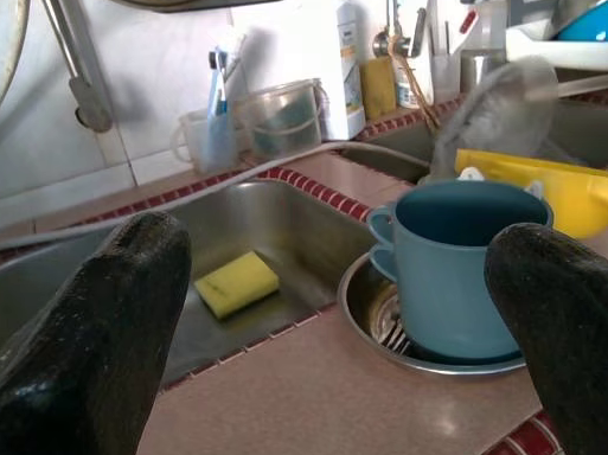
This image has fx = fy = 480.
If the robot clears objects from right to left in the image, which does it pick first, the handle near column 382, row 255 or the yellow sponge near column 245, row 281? the handle
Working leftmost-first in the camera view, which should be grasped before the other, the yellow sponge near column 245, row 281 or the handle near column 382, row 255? the yellow sponge
